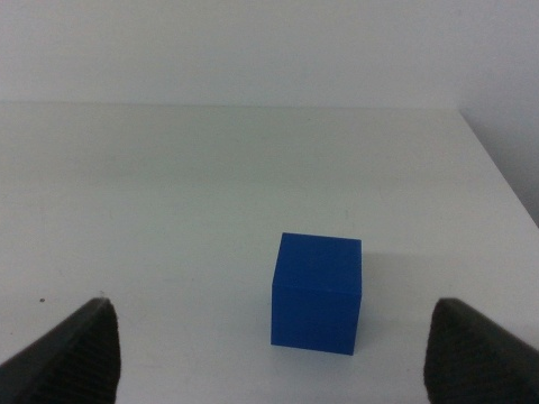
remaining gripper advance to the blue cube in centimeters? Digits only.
14
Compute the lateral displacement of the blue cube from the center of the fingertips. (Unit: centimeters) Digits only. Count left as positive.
-3
